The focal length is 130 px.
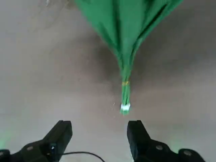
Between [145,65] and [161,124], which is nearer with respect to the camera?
[145,65]

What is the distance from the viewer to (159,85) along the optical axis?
241 millimetres

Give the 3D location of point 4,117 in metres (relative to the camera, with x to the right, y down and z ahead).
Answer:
(-0.309, 0.103, 0.382)

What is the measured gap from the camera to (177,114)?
0.295 meters

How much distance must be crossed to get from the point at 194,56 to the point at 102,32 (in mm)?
142

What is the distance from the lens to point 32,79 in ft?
0.862

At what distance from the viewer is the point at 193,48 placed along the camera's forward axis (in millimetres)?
187

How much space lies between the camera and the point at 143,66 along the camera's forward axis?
0.216 meters

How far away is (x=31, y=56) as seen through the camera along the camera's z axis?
0.224m

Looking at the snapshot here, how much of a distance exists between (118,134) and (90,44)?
289mm

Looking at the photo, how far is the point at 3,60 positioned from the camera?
9.33 inches

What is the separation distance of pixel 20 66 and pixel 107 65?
16.2 centimetres

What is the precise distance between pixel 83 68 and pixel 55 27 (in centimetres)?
7.8

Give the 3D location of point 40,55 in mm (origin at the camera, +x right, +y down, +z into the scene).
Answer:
(-118, -46, 221)

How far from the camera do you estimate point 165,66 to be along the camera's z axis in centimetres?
21.1

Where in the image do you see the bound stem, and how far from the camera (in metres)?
(125, 98), 0.253 metres

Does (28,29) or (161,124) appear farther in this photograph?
(161,124)

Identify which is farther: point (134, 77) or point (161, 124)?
point (161, 124)
